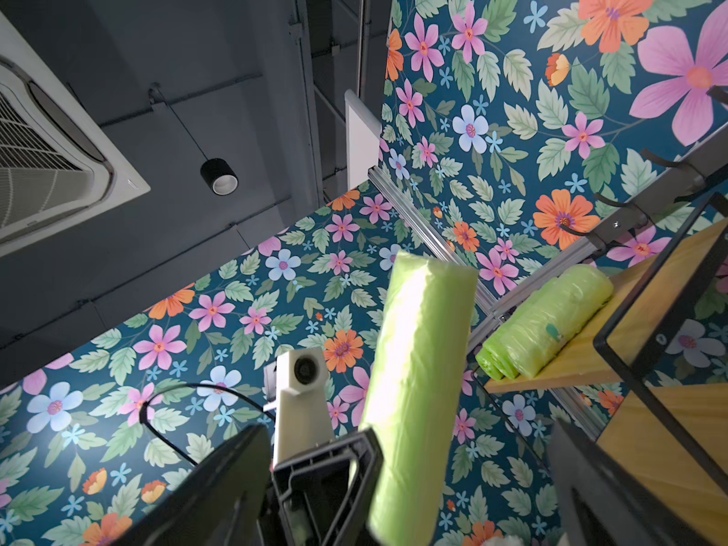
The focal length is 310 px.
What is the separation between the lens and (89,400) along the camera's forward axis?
68.0 cm

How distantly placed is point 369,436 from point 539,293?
1.013ft

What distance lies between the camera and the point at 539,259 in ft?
1.98

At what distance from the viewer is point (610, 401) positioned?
2.142 feet

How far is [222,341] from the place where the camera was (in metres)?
0.74

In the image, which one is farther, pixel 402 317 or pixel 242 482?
pixel 402 317

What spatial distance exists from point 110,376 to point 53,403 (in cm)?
9.3

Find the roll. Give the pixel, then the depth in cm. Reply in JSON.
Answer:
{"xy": [422, 354], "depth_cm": 14.8}

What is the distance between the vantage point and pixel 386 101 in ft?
2.39

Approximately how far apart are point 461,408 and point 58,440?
31.78 inches

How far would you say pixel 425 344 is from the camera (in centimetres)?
14.8

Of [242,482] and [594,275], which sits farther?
[594,275]

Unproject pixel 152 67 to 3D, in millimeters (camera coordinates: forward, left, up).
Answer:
(1928, 1220, 1122)

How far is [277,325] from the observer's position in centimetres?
76.6

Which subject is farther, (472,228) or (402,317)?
(472,228)

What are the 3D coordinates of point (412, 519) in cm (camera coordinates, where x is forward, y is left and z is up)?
(14.7, -2.4, -11.0)

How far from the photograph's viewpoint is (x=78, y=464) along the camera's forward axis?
0.64m

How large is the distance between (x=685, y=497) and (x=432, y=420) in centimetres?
33.9
